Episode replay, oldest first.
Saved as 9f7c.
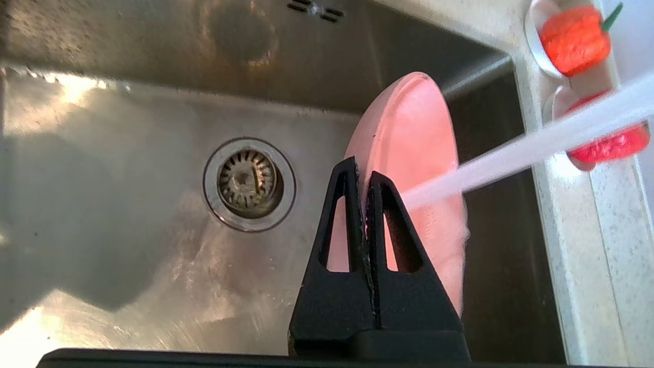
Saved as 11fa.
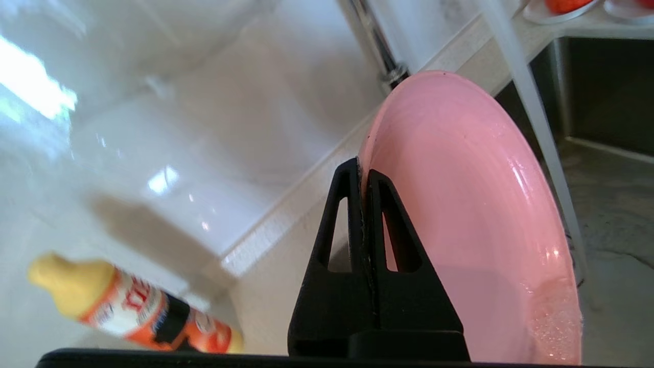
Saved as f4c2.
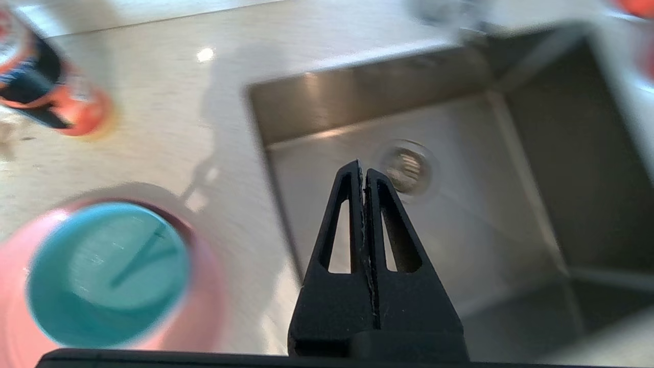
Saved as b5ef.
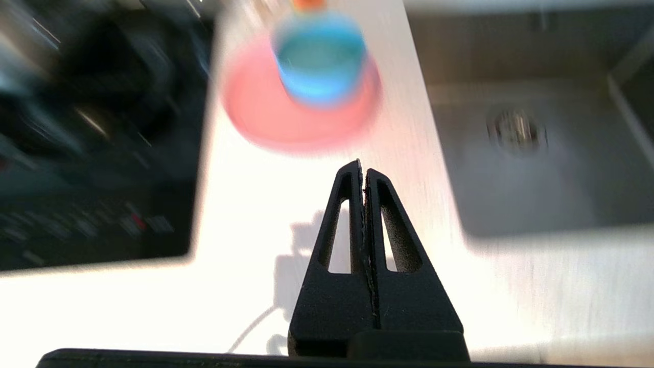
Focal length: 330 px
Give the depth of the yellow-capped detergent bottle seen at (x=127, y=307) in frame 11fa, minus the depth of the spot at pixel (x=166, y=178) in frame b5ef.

-5.3 cm

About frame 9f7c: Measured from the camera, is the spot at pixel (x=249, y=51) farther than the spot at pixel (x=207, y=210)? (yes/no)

No

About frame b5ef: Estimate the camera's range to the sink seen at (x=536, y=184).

~61.2 cm

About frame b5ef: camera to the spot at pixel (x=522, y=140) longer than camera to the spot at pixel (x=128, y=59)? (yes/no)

Yes

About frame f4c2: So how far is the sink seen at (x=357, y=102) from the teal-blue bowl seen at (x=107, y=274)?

~40.1 cm

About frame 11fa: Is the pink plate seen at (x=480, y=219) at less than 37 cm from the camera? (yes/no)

Yes

